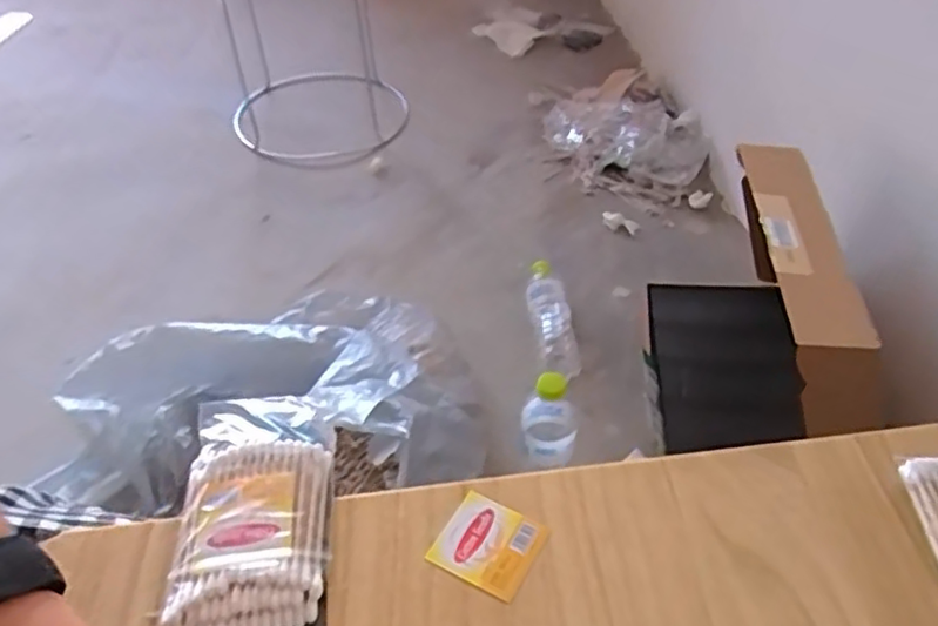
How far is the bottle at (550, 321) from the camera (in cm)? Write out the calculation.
Edges: (535, 262), (569, 381)
Real span ≈ 19.2 cm
Span in the image = sqrt((569 - 535)^2 + (381 - 262)^2) = 124 px
Focal length ≈ 740 px
Distance = focal length * real span / span in the image = 740 * 19.2 / 124 = 114.6 cm
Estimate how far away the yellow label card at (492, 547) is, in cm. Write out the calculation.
Edges: (443, 527), (528, 573)
Real span ≈ 4.3 cm
Span in the image = sqrt((528 - 443)^2 + (573 - 527)^2) = 97 px
Distance = focal length * real span / span in the image = 740 * 4.3 / 97 = 32.8 cm
